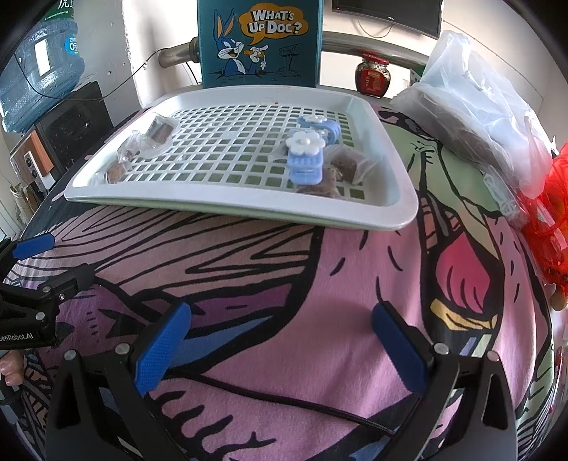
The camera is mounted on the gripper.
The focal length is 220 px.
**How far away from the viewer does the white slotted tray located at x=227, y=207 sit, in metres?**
Roughly 0.111 m.

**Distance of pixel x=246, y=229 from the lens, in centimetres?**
Roughly 14.7 cm.

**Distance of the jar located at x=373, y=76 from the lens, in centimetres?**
I'd estimate 34.0 cm.

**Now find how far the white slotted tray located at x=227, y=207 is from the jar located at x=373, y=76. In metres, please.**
0.464 m

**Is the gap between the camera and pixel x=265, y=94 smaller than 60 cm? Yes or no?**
yes

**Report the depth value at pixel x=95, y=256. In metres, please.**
I'd say 0.132 m.

